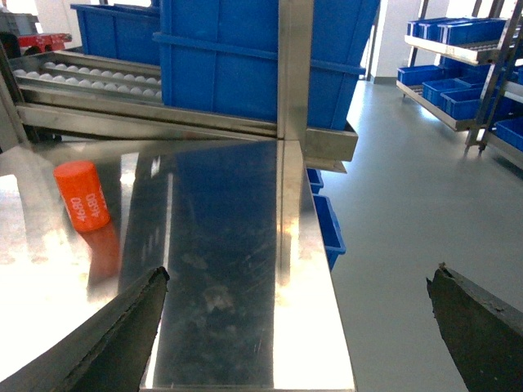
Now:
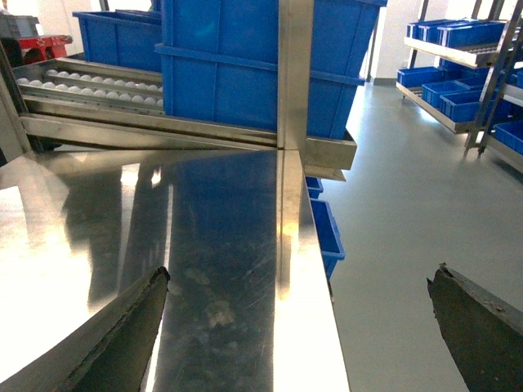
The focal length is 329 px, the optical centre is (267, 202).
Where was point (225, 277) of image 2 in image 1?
[223, 262]
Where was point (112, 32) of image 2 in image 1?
[110, 24]
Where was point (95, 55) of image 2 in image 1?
[93, 49]
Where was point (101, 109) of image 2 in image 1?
[99, 98]
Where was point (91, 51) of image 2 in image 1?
[90, 44]
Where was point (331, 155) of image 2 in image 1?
[332, 146]
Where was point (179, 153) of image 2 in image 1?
[177, 144]
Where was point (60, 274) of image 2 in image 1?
[53, 259]
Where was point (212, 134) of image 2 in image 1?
[211, 124]
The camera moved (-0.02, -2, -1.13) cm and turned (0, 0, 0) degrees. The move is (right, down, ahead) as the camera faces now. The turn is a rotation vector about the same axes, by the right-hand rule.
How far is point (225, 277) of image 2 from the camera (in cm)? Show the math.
Match in image 1: (223, 262)
Lens distortion: small
Without the rotation = (223, 262) rotated by (0, 0, 0) degrees = (223, 262)
Shift in y = 262 − 277 = -15 px
Pixels from centre = 262 − 202 = 60 px
Depth = (focal length × move down − pixels from centre × move ahead) / shift = (329 × (-2) − 60 × (-1.13)) / (-15) = (-658 − (-67.8)) / (-15) = -590.2 / (-15) = 39.3 cm
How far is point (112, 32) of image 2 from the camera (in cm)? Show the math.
Match in image 1: (110, 24)
Lens distortion: small
Without the rotation = (110, 24) rotated by (0, 0, 0) degrees = (110, 24)
Shift in y = 24 − 32 = -8 px, too small to triangulate
Depth by eye ≈ 113.9 cm
